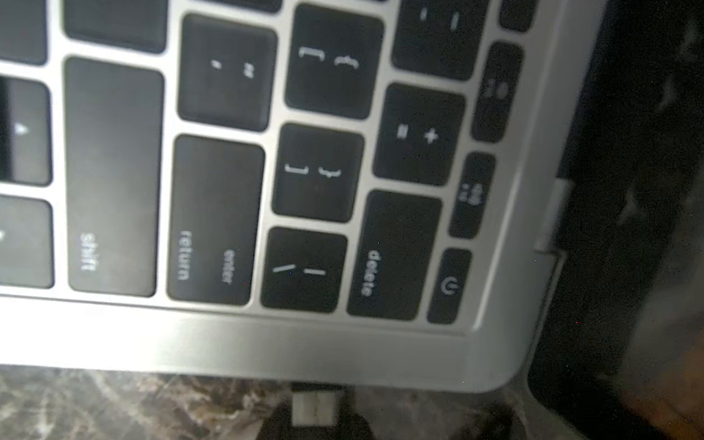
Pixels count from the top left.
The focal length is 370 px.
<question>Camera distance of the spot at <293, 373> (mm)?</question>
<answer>Roughly 82 mm.</answer>
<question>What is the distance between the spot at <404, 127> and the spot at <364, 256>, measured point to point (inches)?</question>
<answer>Roughly 1.0 in.</answer>
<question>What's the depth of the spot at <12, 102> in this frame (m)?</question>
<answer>Roughly 0.057 m.</answer>
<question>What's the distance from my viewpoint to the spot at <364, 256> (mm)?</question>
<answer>Roughly 79 mm.</answer>
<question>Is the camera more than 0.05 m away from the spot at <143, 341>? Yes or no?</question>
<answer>Yes.</answer>
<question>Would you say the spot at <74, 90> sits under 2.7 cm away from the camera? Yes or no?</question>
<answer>No.</answer>
